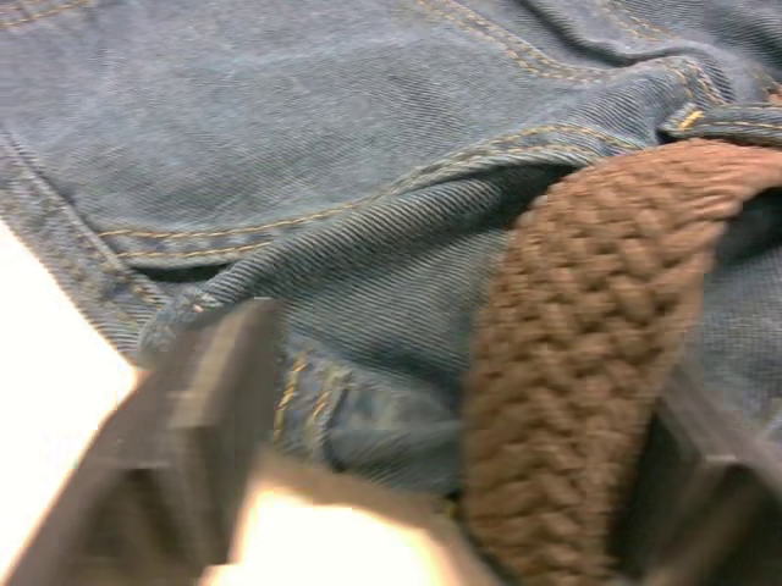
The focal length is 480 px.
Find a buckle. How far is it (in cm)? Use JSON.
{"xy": [144, 512], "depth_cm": 5.5}
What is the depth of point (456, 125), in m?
0.125
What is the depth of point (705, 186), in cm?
6.5
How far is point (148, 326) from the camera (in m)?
0.105
